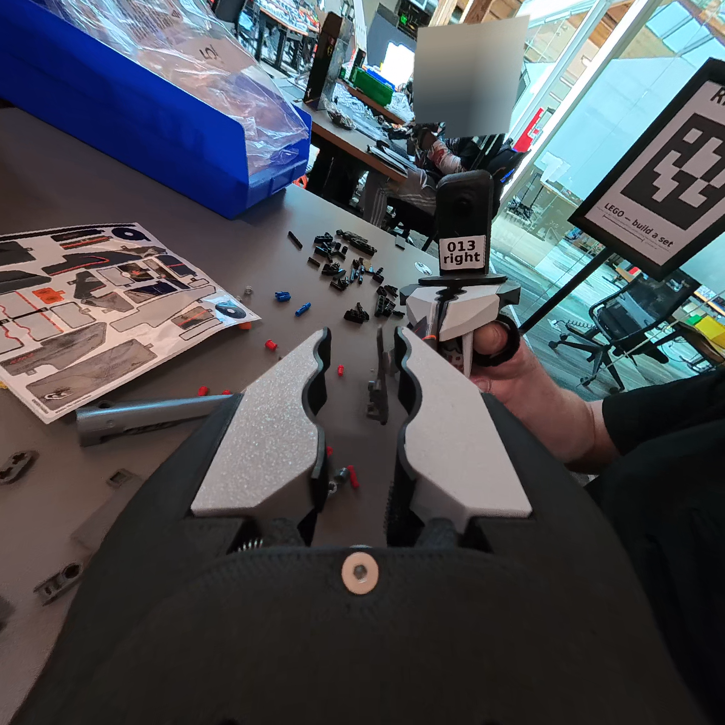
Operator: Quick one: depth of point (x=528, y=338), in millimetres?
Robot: 2576 millimetres, roughly.
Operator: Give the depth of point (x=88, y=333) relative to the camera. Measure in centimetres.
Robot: Approximately 19.4 centimetres.
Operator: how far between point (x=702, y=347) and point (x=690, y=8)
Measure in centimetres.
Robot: ~284.5 centimetres
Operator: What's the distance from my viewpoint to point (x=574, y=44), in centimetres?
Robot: The depth is 347.0 centimetres.
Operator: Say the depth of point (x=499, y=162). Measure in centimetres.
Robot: 183.3 centimetres from the camera.
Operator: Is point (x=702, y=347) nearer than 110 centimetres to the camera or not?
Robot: No.
